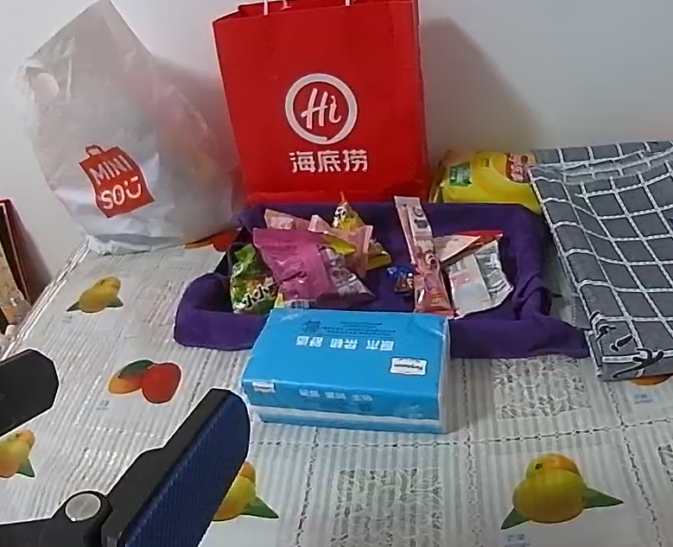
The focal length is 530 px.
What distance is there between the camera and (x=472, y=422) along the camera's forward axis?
0.40 meters

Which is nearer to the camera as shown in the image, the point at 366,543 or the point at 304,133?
the point at 366,543

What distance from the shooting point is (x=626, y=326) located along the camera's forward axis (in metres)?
0.40

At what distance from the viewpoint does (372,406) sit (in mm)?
384

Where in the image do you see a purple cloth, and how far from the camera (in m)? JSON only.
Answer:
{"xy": [209, 318], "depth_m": 0.503}

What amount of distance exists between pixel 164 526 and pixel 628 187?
621mm

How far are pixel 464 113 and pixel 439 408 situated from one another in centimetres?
44.2

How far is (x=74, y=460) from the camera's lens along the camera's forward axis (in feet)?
1.40

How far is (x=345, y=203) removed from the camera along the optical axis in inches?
22.76

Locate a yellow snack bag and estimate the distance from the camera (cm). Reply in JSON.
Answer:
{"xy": [480, 174], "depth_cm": 62.2}

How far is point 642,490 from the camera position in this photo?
31.1 cm

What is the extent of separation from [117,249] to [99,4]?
0.32 meters

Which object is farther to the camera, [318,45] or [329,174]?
[329,174]

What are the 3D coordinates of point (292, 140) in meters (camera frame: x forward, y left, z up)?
(0.608, 0.055, 0.153)

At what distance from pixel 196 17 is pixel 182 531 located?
703mm

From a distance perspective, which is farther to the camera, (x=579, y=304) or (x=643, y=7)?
(x=643, y=7)

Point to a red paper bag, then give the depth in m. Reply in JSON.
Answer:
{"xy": [320, 97], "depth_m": 0.568}

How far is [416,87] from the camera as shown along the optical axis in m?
0.54

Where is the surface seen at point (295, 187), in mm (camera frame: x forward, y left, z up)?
(647, 52, 103)

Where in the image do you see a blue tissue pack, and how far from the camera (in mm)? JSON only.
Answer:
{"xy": [350, 370], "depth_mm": 390}

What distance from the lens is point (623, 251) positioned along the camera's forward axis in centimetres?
48.5
